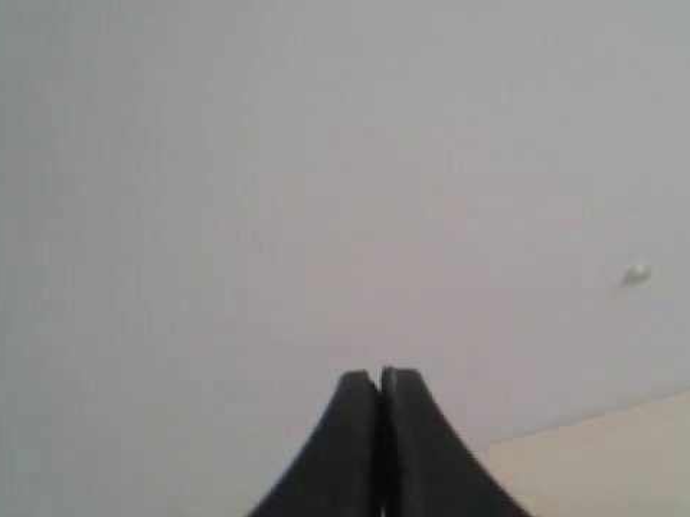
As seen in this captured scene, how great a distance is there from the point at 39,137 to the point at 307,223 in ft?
0.861

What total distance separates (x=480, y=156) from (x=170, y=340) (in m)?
0.354

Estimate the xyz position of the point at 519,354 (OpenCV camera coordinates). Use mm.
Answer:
(171, 94, 693)

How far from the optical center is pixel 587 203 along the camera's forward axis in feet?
2.122

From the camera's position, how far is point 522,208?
0.653 meters

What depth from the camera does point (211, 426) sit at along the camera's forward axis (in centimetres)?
74.3

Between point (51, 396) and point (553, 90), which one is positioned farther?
point (51, 396)

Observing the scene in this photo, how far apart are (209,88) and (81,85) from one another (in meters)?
0.118

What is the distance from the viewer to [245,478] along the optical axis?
0.756 meters

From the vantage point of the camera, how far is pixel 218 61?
0.642m

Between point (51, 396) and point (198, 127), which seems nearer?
point (198, 127)

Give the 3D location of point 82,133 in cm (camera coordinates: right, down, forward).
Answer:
(-24.4, -11.7, 67.2)

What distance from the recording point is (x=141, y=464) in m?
0.762

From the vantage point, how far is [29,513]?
790 millimetres

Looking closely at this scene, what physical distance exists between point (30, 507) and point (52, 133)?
40.4cm

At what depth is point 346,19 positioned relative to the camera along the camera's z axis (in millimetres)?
621

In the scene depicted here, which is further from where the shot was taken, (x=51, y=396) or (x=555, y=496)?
(x=51, y=396)

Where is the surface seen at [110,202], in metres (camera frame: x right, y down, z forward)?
(-0.224, -0.054, 0.687)

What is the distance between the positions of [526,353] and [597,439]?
0.100 m

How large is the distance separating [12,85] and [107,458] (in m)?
0.385

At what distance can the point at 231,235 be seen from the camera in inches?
26.96
